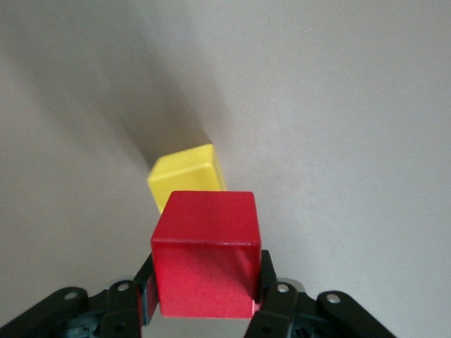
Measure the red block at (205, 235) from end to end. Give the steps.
Real size ≈ 6.3 cm
Edge pixels: (205, 191), (205, 317)
Size in pixels = 317 − 191 = 126 px
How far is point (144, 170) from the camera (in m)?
0.240
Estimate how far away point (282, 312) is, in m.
0.096
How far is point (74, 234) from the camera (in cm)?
26.1
